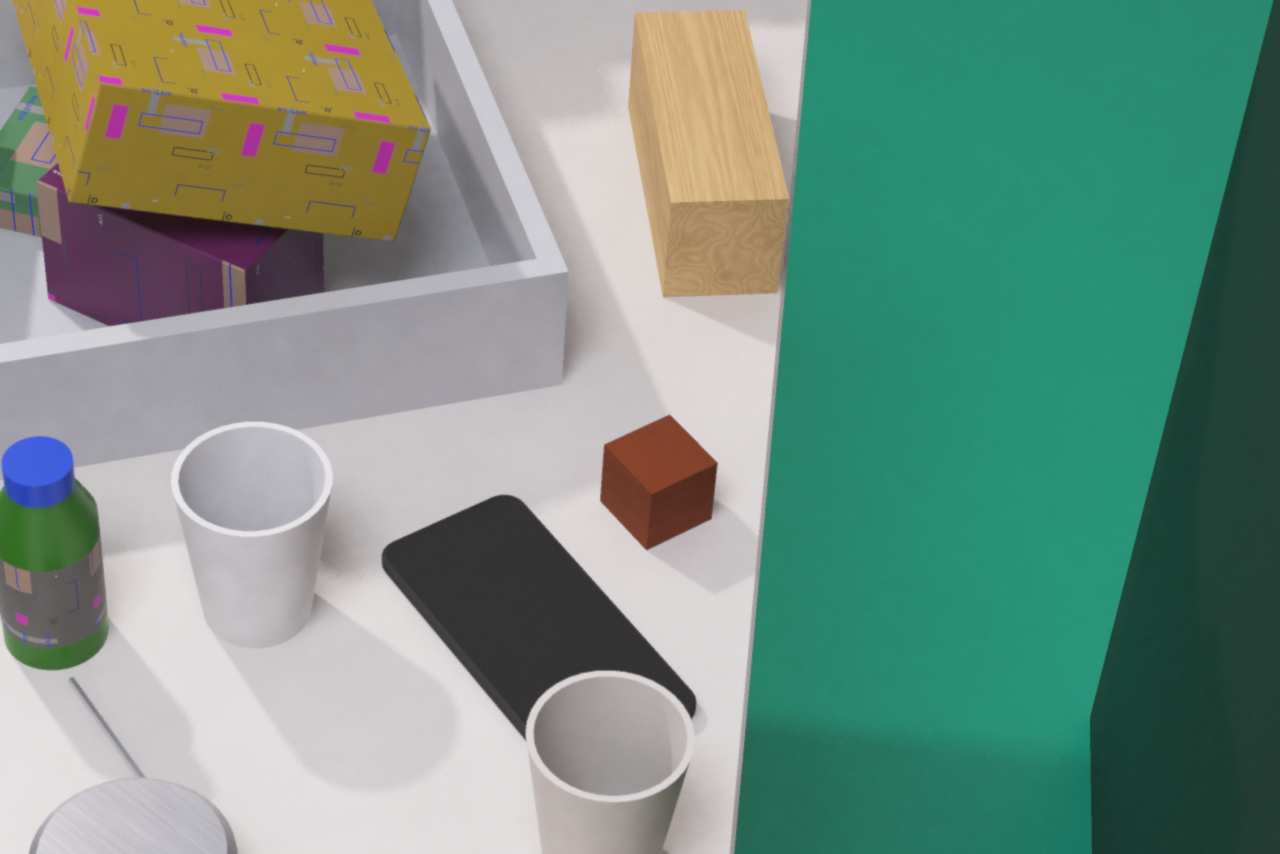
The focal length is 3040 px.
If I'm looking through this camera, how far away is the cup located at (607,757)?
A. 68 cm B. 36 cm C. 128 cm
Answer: C
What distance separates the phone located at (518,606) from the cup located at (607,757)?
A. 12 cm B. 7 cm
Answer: A
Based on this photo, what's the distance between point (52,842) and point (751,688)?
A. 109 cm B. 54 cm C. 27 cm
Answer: A
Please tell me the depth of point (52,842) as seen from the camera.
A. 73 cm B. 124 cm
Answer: B
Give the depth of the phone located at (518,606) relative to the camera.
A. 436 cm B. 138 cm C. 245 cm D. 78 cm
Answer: B
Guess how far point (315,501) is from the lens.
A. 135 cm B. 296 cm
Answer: A
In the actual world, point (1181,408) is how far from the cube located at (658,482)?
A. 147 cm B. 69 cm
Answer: B
